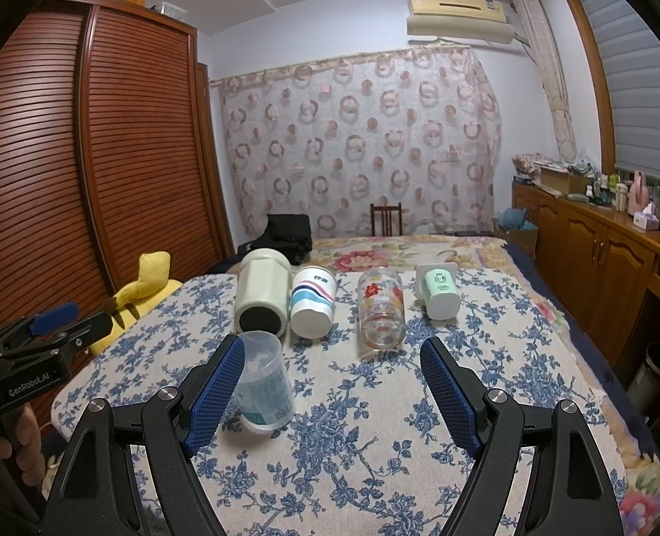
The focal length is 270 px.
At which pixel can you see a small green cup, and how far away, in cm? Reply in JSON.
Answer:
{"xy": [441, 293], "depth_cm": 32.4}

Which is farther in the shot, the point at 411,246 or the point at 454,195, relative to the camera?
the point at 454,195

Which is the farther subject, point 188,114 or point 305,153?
point 305,153

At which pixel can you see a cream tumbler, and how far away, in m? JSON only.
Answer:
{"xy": [260, 293], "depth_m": 0.332}

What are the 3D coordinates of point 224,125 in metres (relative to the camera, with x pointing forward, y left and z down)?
(2.043, 0.936, -1.255)

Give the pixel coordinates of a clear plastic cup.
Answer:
[262,382]

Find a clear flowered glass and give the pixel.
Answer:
[381,315]

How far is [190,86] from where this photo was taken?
1058 mm

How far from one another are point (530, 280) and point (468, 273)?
69.8 centimetres

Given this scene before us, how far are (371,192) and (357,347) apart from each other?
1.920m

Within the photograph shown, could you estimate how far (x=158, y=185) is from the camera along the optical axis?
0.969m

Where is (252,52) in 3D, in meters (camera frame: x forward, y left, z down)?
(1.769, 0.688, -1.878)

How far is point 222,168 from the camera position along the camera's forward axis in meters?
2.159

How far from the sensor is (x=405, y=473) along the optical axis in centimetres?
16.2

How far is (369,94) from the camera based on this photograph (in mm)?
1778

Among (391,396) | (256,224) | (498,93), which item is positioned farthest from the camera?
(256,224)

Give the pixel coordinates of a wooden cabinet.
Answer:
[606, 260]

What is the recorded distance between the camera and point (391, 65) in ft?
5.372

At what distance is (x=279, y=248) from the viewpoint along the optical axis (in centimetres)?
132.6

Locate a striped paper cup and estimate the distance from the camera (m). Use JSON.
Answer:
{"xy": [312, 302], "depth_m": 0.334}

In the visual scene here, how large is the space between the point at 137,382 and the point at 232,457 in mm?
189

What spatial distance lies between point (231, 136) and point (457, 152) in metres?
1.871

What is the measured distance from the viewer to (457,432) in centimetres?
7.0
